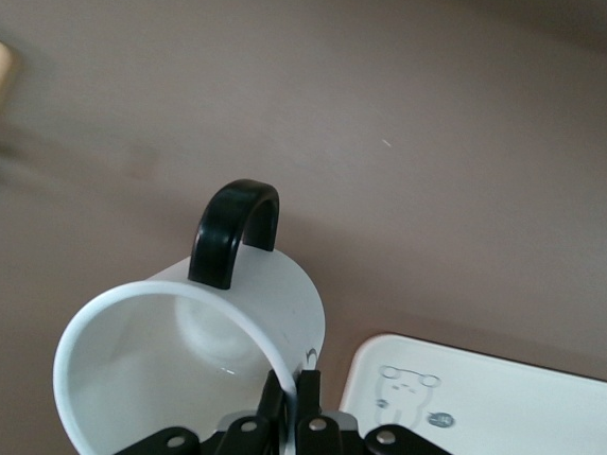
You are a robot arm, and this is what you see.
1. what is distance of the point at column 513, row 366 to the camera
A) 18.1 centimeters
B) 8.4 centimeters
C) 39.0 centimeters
C) 39.0 centimeters
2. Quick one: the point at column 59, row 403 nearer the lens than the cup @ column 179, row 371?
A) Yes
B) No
A) Yes
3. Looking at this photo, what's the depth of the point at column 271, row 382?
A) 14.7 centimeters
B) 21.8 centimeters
A) 14.7 centimeters
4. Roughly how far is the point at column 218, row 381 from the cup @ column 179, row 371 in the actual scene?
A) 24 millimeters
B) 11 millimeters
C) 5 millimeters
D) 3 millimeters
A) 24 millimeters
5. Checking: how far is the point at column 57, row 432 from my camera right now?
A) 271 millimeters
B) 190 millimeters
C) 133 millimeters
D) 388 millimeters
D) 388 millimeters
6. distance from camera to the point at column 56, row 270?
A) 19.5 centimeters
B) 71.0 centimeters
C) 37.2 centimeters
C) 37.2 centimeters
